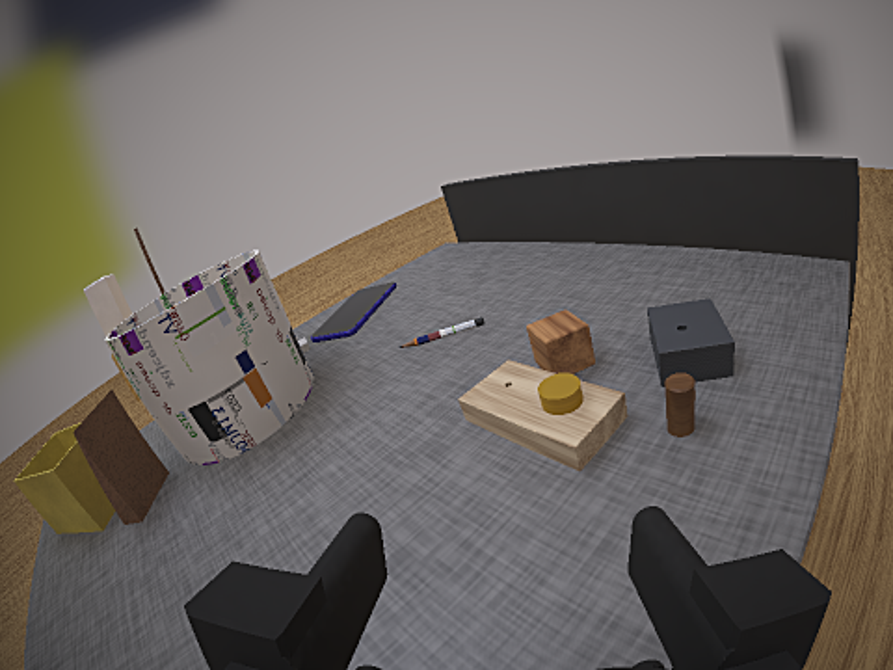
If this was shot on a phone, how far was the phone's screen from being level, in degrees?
About 65°.
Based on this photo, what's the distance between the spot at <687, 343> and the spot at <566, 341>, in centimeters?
About 8.9cm.
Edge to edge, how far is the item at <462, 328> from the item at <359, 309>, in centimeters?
About 10.9cm.
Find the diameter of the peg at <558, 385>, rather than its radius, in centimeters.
About 2.7cm.
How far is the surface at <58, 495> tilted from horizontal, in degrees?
About 90°.
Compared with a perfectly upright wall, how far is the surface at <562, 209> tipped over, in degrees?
About 0°.
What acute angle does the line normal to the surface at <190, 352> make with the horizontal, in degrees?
About 1°.
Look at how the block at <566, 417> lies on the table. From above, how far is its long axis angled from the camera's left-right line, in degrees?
About 51°.
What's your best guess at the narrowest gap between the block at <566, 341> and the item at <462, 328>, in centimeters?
About 10.5cm.
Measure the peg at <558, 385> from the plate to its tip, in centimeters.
About 1.3cm.
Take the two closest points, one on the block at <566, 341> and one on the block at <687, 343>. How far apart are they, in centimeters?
About 4.7cm.
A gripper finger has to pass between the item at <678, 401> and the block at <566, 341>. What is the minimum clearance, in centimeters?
About 9.1cm.
